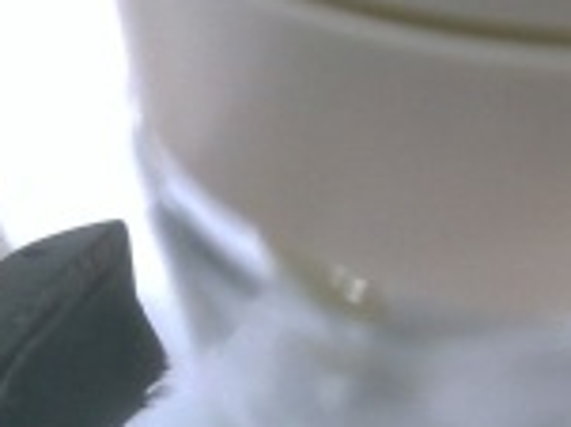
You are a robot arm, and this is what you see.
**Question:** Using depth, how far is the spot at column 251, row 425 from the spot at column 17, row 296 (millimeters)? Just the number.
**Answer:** 66

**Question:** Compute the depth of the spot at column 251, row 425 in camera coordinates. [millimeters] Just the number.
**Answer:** 135

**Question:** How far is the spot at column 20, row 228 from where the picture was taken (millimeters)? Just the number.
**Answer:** 170

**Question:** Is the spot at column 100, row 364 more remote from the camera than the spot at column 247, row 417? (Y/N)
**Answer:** N.

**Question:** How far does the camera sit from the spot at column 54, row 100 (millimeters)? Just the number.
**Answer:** 197

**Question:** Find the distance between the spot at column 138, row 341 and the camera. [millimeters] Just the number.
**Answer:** 91

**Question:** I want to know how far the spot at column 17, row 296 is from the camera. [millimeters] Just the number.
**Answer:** 78

